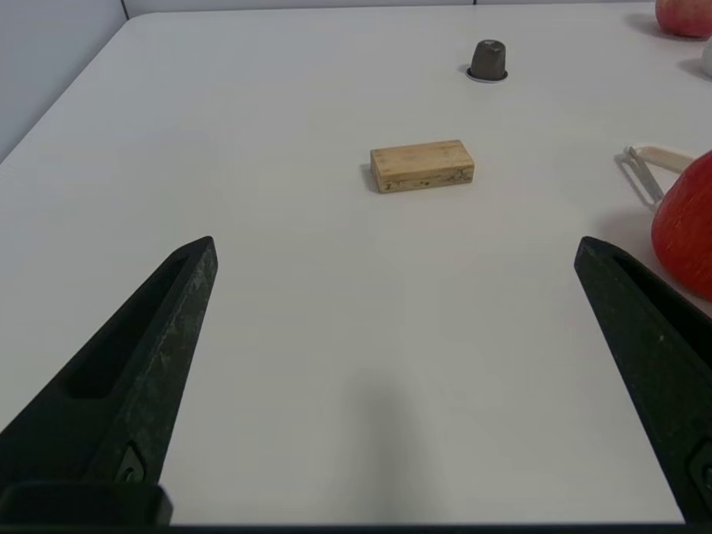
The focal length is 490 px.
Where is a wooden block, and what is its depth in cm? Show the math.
Location: (419, 166)
Endpoints: (372, 172), (472, 160)
Apparent size = √((472 − 372)² + (172 − 160)²) = 101 px
True size ≈ 6.3 cm
Depth = focal length × true size ÷ apparent size = 490 × 6.3 ÷ 101 = 30.6 cm
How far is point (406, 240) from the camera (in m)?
0.274
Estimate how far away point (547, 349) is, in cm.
22.0
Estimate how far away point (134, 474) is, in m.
0.075
